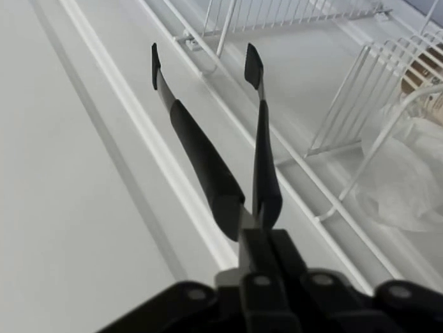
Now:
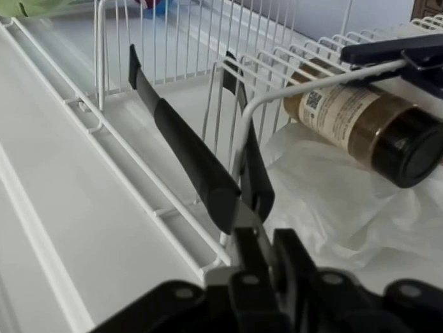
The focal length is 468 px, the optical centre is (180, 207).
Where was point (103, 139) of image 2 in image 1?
[216, 83]
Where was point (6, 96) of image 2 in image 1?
[117, 25]
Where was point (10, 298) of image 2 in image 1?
[161, 222]
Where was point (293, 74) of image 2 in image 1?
[420, 55]
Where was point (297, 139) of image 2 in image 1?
[410, 115]
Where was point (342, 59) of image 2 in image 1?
out of view
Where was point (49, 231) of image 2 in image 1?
[183, 167]
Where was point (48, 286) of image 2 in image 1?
[190, 215]
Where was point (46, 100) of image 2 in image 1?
[156, 34]
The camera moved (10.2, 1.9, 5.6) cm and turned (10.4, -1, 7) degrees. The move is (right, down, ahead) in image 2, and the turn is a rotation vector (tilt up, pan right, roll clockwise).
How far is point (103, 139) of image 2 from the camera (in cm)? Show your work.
In image 1: (216, 83)
Lens distortion: small
Corrected for the turn = (216, 83) rotated by (-10.4, 1, -7) degrees = (213, 167)
Parallax in x = 213 - 103 = 110 px
Pixels from centre = 213 - 180 = 33 px
Depth = (focal length · move right - pixels from centre · move ahead) / parallax = (468 · 10.2 - 33 · 5.6) / 110 = (4773.6 - 184.8) / 110 = 4588.8 / 110 = 41.7 cm
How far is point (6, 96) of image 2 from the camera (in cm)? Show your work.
In image 1: (117, 25)
Lens distortion: small
Corrected for the turn = (117, 25) rotated by (-10.4, 1, -7) degrees = (113, 125)
Parallax in x = 113 - 6 = 107 px
Pixels from centre = 113 - 180 = -67 px
Depth = (focal length · move right - pixels from centre · move ahead) / parallax = (468 · 10.2 - (-67) · 5.6) / 107 = (4773.6 - (-375.2)) / 107 = 5148.8 / 107 = 48.1 cm
